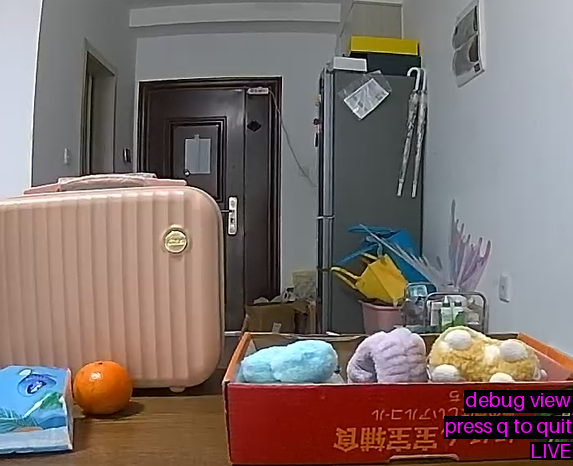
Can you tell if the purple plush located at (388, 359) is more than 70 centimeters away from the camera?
No
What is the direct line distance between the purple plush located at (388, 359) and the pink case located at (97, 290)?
33.9 centimeters
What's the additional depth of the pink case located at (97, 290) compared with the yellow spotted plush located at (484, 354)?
16.8 centimeters
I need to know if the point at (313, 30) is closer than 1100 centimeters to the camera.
Yes
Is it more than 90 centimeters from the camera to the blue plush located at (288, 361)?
No
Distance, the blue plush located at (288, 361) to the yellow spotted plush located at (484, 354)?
17.1 centimeters
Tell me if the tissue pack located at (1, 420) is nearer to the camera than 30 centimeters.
No
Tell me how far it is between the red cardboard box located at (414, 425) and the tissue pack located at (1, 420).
35.8 centimeters
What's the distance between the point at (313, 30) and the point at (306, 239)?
176.9 centimeters
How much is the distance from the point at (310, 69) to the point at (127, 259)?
458.1 centimeters
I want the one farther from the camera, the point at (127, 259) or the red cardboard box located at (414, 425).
The point at (127, 259)
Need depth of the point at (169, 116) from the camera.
502.4 centimeters
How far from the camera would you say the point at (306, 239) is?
508.3 centimeters
